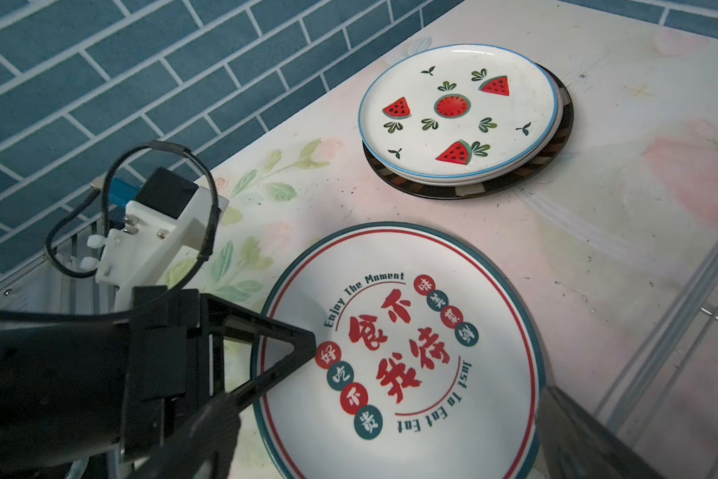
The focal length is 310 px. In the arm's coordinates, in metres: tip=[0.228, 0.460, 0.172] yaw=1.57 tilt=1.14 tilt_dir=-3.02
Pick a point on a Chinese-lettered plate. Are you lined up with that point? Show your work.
Chinese-lettered plate: pixel (402, 354)
Spot straight below the gripper: (432, 447)
Gap right in the image ≈ -0.016 m
Gap up in the image ≈ 0.055 m
Image right, in the arm's axes = (cos(yaw), sin(yaw)) = (cos(1.57), sin(1.57)) = (0.001, 1.000)
Image up, in the arm's axes = (-sin(yaw), cos(yaw)) = (-1.000, 0.001)
Move = gap right × image right + gap up × image up = -0.016 × (0.001, 1.000) + 0.055 × (-1.000, 0.001) = (-0.055, -0.016) m
Goal = tip + move = (0.228, 0.460) + (-0.055, -0.016) = (0.173, 0.444) m
Length of the move = √((-0.055)² + (-0.016)²) = 0.057 m
Lined up (within 0.02 m)? 0.057 ≥ 0.02, so no
